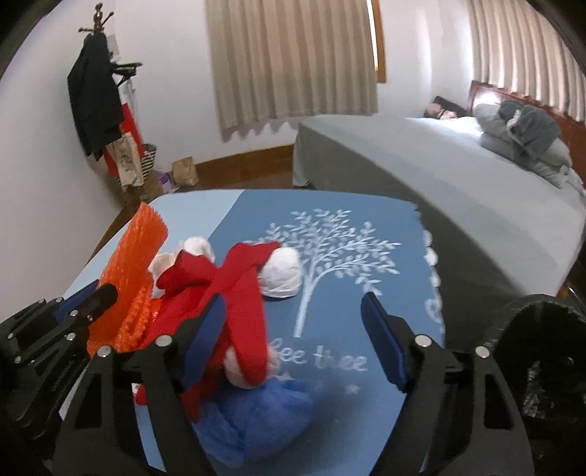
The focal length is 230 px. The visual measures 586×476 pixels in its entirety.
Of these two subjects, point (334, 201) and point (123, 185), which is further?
point (123, 185)

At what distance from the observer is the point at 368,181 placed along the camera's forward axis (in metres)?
0.78

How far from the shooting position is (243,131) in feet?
6.02

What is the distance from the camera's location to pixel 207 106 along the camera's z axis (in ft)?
5.25

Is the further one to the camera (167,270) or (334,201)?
(334,201)

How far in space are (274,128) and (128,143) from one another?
1.29 metres

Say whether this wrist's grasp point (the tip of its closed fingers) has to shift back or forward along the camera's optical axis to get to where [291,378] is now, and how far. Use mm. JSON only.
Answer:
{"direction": "forward", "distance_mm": 34}

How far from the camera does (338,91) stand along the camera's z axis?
5.566 feet

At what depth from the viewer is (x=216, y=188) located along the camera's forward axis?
1.82 meters

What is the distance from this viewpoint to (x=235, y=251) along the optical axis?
193 mm

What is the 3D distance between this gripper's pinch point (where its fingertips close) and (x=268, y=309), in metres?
0.10

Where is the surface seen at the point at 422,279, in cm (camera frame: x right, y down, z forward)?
(15.2, 4.6, 23.1)

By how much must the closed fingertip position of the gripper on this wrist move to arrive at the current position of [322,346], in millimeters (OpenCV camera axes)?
(24, 59, 55)

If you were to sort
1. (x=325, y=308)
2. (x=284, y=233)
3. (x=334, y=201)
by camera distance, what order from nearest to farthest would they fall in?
1. (x=325, y=308)
2. (x=284, y=233)
3. (x=334, y=201)

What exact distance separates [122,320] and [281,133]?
2.08 meters

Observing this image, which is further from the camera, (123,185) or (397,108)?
(397,108)

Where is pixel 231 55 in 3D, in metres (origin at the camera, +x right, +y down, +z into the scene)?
(-0.517, -1.529, 1.325)

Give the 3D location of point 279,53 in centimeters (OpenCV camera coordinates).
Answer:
(-12.1, -158.6, 140.8)

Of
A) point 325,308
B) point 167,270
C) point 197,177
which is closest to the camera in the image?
point 167,270

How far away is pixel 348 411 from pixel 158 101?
2232 millimetres

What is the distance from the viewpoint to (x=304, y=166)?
5.116 feet

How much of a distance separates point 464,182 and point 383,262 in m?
0.52

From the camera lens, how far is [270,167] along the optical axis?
2.05 metres

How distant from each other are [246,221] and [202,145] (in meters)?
1.84

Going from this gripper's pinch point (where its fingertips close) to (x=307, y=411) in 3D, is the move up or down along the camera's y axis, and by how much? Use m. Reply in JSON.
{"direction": "down", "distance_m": 0.082}

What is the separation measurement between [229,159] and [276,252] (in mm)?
1962

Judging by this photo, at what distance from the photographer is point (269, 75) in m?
1.51
